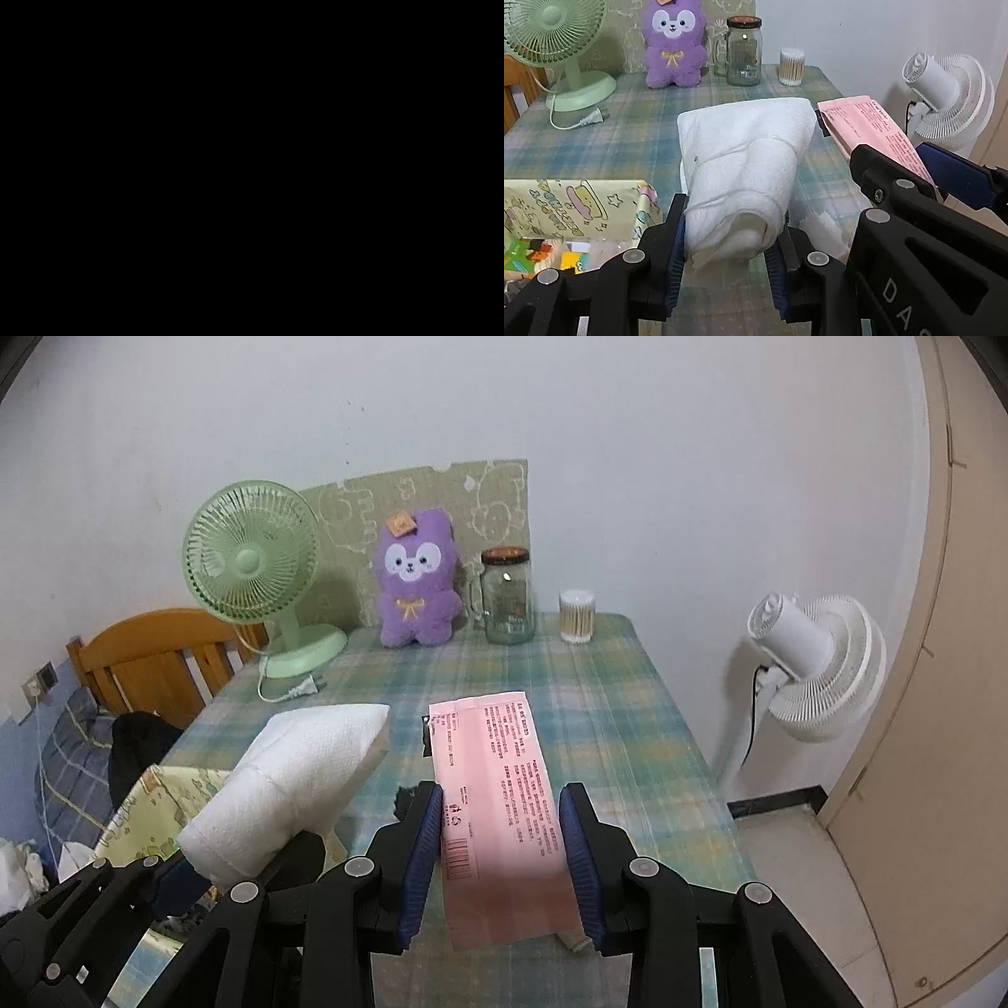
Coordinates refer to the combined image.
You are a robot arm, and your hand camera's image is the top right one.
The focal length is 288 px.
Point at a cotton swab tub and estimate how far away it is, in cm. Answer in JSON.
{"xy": [791, 66], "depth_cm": 59.0}
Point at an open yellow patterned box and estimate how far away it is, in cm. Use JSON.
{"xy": [542, 241], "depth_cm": 24.7}
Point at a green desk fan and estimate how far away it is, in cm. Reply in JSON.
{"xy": [554, 26], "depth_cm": 40.7}
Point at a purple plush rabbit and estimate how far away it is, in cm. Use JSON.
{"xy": [675, 40], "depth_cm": 56.1}
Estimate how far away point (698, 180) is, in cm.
10.2
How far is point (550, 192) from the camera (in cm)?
23.2
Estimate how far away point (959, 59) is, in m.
0.585
